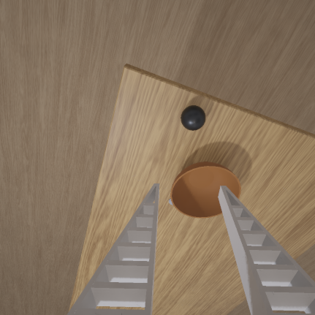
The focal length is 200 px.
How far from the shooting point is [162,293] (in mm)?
741

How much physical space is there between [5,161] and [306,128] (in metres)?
2.034

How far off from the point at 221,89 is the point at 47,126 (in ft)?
3.549

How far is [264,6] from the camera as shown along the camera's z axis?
2.999 ft

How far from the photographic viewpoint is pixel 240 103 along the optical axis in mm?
1170

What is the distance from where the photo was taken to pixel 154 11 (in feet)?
3.103

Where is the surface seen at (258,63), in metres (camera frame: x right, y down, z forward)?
(0.543, -0.507, 1.048)

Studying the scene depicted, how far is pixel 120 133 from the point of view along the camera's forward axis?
1.261 ft

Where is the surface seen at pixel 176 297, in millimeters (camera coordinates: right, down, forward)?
(73, 523, 753)

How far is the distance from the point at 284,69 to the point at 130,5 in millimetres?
858

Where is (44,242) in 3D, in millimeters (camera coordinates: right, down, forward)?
(-1062, 797, 1958)

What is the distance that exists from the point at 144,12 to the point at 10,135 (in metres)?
1.105

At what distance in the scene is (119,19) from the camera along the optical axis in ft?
3.186

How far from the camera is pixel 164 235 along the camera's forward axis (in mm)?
552

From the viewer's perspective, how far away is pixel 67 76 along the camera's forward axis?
1.123 m

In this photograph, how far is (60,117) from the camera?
125.7 cm
